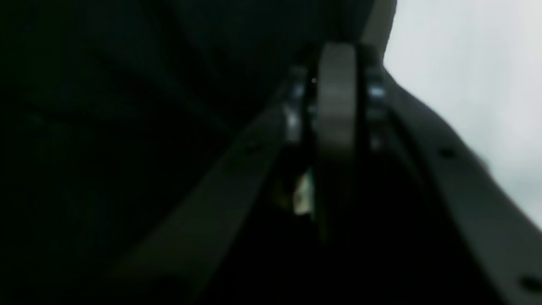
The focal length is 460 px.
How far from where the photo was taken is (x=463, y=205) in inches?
2.70

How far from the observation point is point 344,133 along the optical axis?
9.7 cm

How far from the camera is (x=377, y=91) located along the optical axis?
0.097m

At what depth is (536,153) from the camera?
163 millimetres

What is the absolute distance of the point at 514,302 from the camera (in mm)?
51

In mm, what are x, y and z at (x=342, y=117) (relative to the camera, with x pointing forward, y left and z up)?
(97, -16, 8)

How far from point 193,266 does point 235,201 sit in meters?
0.014

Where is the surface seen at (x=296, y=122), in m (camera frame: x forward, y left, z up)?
(0.096, -0.006, 0.006)

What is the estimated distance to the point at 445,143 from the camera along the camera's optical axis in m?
0.083

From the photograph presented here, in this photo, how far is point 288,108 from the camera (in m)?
0.097

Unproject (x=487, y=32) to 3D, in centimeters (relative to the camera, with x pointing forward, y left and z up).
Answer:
(16.4, -8.4, 4.7)

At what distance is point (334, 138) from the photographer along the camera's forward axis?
0.098 meters

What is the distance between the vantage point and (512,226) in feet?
0.207
